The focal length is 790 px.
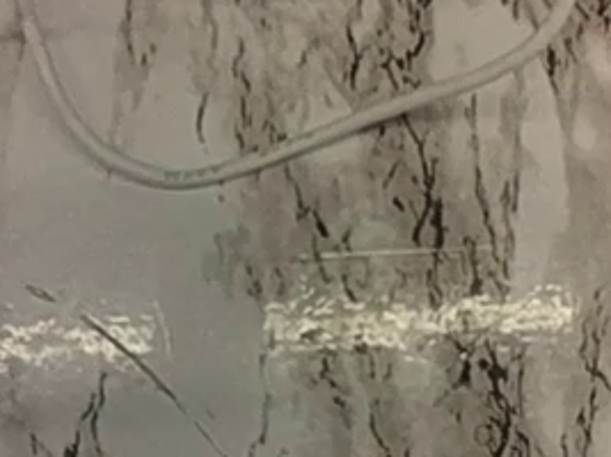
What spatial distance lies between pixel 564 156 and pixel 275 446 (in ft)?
0.229

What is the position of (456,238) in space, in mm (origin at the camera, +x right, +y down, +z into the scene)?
(25, 2, 129)

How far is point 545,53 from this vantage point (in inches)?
5.32

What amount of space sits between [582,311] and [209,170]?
0.067m

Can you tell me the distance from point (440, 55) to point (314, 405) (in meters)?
0.062

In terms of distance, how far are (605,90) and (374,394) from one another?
0.069 metres

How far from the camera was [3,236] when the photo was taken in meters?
0.120

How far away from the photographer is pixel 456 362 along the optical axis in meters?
0.126

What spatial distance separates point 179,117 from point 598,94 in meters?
0.074

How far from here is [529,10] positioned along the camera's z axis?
136 millimetres

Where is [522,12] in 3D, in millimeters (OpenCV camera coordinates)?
(39, -39, 136)

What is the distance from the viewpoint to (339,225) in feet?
0.415

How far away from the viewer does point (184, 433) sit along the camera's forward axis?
4.71 inches

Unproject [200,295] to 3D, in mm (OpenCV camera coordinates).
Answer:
(-16, 10, 123)

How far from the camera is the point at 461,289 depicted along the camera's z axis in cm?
12.8

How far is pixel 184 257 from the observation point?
0.123 m

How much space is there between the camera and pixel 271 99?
5.03 inches
